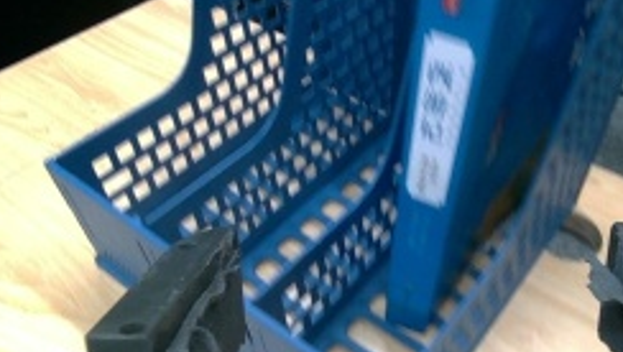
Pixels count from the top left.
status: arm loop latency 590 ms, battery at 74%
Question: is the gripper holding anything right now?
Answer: nothing, the jaws are open

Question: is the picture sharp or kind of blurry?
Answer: it's kind of blurry and low-res, with soft edges throughout.

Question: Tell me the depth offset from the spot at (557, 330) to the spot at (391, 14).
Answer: 7.2 cm

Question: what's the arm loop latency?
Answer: 590 ms

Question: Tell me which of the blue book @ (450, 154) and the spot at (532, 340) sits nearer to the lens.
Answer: the blue book @ (450, 154)

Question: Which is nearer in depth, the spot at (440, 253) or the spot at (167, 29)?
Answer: the spot at (440, 253)

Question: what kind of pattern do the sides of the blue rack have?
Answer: a grid of small cut-out holes

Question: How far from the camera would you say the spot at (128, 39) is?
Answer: 63.1 cm

